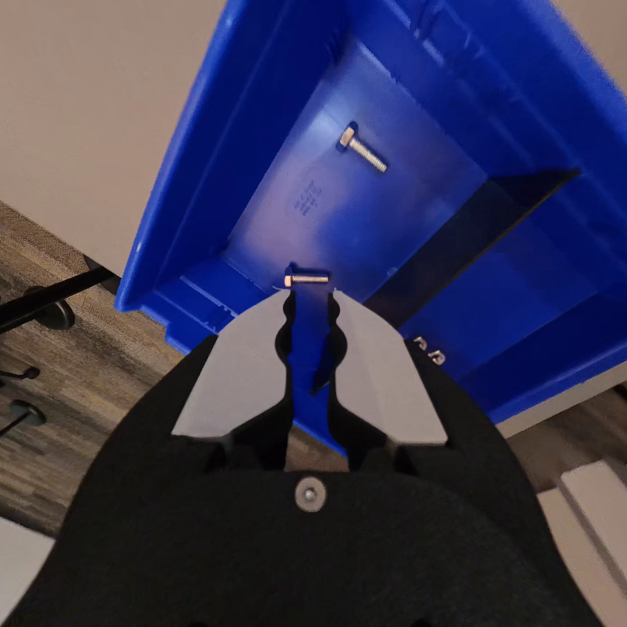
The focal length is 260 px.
What is the depth value of the spot at (451,225)?
A: 18.9 cm B: 2.3 cm C: 9.4 cm D: 4.6 cm
Answer: A
So how far is the dark divider at pixel (475,237) from the small silver bolt at pixel (307,279)?
A: 12.6 cm B: 24.3 cm C: 6.5 cm D: 3.3 cm
Answer: A
Distance between the blue bin at pixel (210,142) and the spot at (451,225) please
A: 7.8 cm B: 16.2 cm
Answer: B
i need the depth for the small silver bolt at pixel (307,279)
A: 13.1 cm B: 39.7 cm C: 22.8 cm
Answer: C
How far is the dark divider at pixel (475,237) from me, looking through this camera?
A: 15.2 cm B: 3.2 cm C: 7.0 cm
Answer: A
How much farther than the spot at (488,23) is the blue bin at pixel (210,142) from the camera?
A: 1.7 cm B: 0.9 cm C: 6.6 cm D: 3.4 cm
Answer: D
Which one is less deep in the scene, the spot at (103,181) or the spot at (328,122)?
A: the spot at (103,181) B: the spot at (328,122)
Answer: B
which one closer to camera, the spot at (71,40) or the spot at (79,183)?
A: the spot at (79,183) B: the spot at (71,40)
Answer: B
